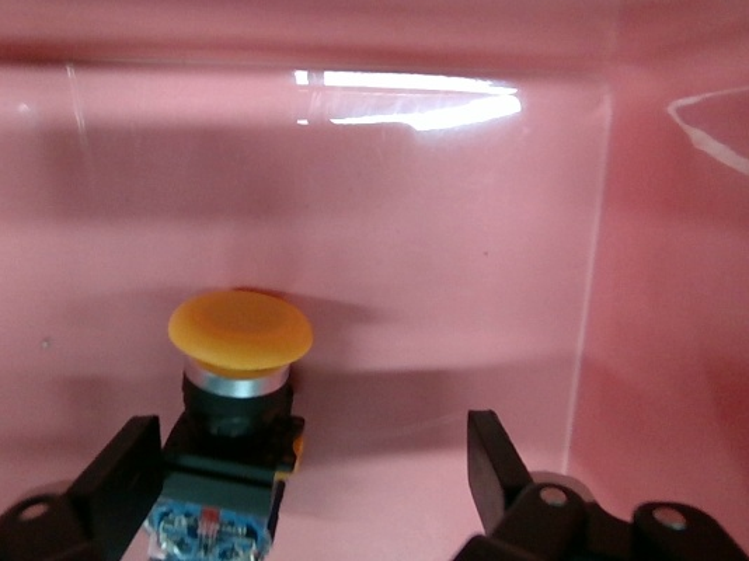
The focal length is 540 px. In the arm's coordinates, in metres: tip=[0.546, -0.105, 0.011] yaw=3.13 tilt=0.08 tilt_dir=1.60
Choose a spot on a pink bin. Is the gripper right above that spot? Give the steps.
Pink bin: at (486, 125)
Spot straight below the gripper: (317, 400)
Error right in the image ≈ 0.052 m
Error up in the image ≈ 0.088 m
Image right, in the arm's axes = (cos(yaw), sin(yaw)) = (cos(3.13), sin(3.13)) = (-1.000, 0.012)
Image up, in the arm's axes = (-sin(yaw), cos(yaw)) = (-0.012, -1.000)
Move = error right · image right + error up · image up = 0.052 · (-1.000, 0.012) + 0.088 · (-0.012, -1.000) = (-0.053, -0.087) m
New position = tip + move = (0.546, -0.105) + (-0.053, -0.087) = (0.493, -0.192) m
Length of the move = √((-0.053)² + (-0.087)²) = 0.102 m
Lined up (within 0.02 m)? 0.102 ≥ 0.02, so no
